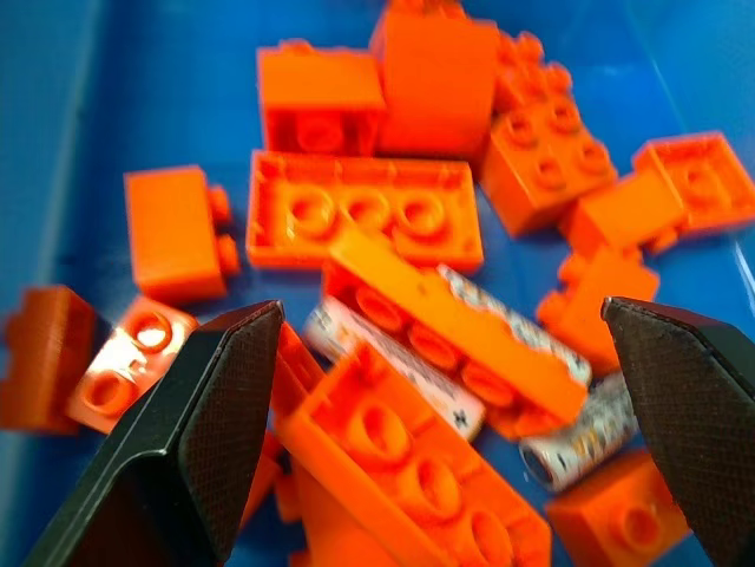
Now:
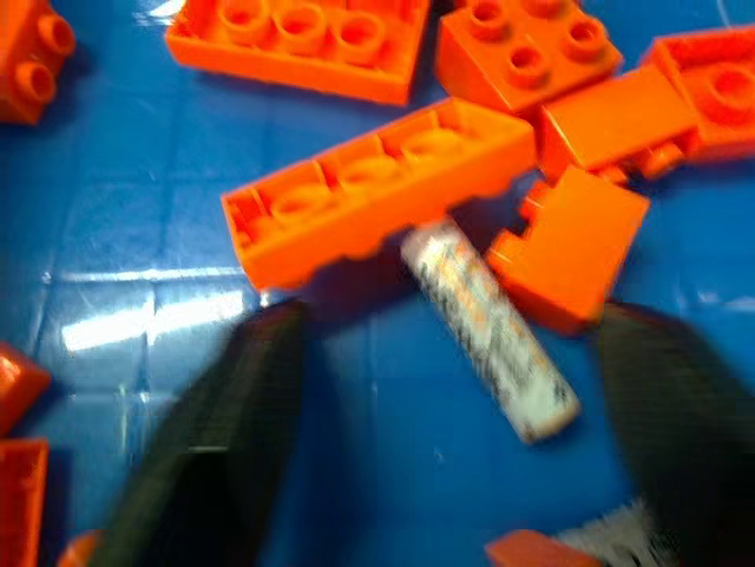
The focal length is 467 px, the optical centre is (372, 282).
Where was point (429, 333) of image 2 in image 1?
hidden
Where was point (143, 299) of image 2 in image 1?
hidden
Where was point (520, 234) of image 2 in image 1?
[559, 292]
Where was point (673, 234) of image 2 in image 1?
[668, 290]
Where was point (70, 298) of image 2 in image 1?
hidden
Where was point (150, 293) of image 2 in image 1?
hidden
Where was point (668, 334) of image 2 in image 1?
on the gripper
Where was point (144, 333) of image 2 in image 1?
hidden
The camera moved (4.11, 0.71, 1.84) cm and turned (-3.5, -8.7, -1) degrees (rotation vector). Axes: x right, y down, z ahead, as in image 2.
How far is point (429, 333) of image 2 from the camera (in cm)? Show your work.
Same point in image 1: hidden, so can't triangulate
Depth ~ 10.0 cm
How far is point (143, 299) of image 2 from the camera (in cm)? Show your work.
Same point in image 1: hidden, so can't triangulate
Depth ~ 10.4 cm
